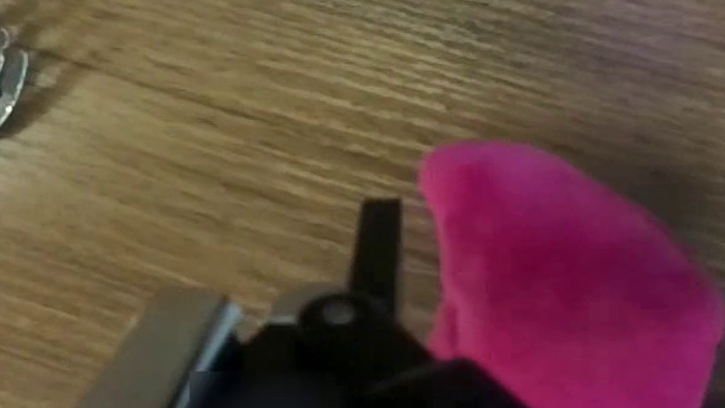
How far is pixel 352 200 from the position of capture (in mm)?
210

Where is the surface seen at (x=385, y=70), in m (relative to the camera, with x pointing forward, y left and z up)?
(0.202, -0.005, 0.030)

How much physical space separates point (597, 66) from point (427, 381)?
11.5 centimetres

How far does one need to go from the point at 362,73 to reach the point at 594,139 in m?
0.054

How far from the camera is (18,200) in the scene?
231mm

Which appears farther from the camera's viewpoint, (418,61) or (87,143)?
(87,143)

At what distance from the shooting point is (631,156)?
0.193 m

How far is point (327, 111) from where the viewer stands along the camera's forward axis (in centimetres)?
20.7

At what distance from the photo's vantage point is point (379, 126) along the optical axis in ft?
0.672

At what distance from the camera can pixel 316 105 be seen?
0.207 metres

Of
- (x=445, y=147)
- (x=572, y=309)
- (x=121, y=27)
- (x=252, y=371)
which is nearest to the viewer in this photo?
(x=252, y=371)

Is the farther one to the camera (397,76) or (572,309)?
(397,76)

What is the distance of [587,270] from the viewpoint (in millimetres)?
161

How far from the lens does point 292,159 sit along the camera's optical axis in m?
0.212

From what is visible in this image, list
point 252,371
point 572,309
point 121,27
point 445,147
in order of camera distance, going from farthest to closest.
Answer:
point 121,27
point 445,147
point 572,309
point 252,371

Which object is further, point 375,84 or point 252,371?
point 375,84

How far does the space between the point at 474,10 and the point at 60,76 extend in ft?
0.331

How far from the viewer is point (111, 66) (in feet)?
0.713

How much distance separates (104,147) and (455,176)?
9.2 cm

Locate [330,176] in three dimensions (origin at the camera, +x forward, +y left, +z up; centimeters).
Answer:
(21.0, 0.7, 0.7)

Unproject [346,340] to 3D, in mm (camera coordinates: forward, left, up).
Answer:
(110, 2, -16)

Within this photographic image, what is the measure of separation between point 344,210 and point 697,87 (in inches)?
3.32

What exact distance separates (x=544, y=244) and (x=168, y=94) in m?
0.100
